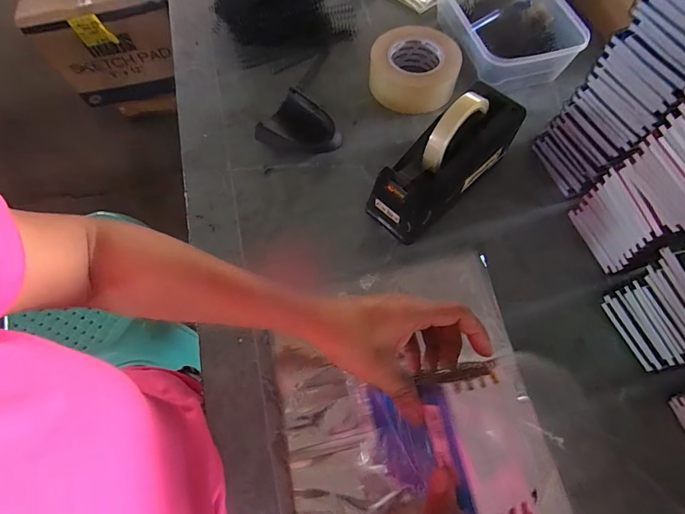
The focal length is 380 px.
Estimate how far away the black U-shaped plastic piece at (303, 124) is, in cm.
53.9
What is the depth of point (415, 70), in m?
0.55
